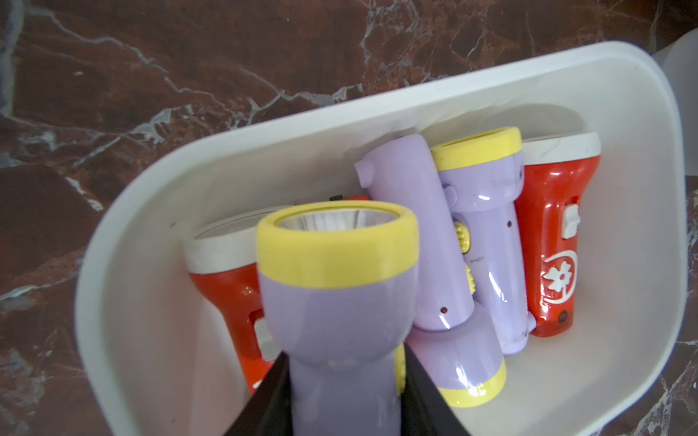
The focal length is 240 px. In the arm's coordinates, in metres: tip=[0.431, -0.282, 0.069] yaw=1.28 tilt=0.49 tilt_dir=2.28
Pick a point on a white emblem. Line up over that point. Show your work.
White emblem: pixel (561, 276)
Where the gripper would land: (347, 354)
Offset right in the image ≈ 0.135 m
Offset up in the image ≈ 0.014 m
Image right, in the arm's axes = (cos(yaw), sin(yaw)) = (cos(1.28), sin(1.28)) = (0.287, 0.958)
Image up, in the arm's axes = (-sin(yaw), cos(yaw)) = (-0.958, 0.287)
Move = offset right * image right + offset up * image up = 0.135 * (0.287, 0.958) + 0.014 * (-0.958, 0.287) = (0.025, 0.133) m
Target = tip + move = (0.431, -0.282) + (0.025, 0.133) = (0.456, -0.149) m
Distance to move = sqrt(0.025^2 + 0.133^2) = 0.135 m
Lined up before moving (within 0.02 m)? 0.135 >= 0.02, so no
